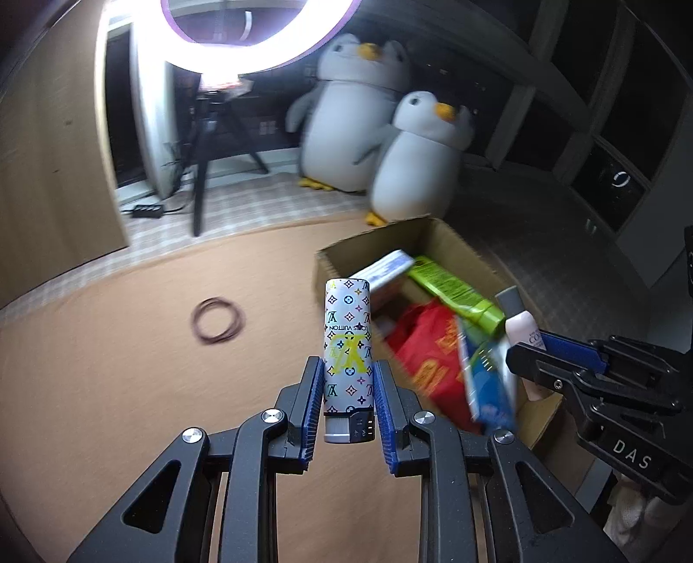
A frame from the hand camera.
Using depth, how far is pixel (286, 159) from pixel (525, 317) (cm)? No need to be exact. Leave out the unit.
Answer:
48
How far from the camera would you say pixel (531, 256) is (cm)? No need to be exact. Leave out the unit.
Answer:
44
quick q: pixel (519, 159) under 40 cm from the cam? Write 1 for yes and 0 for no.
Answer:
0
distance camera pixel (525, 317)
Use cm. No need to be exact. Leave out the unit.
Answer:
13
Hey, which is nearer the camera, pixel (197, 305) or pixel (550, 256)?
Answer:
pixel (197, 305)
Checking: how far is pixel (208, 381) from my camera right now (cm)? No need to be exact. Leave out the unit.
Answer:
21
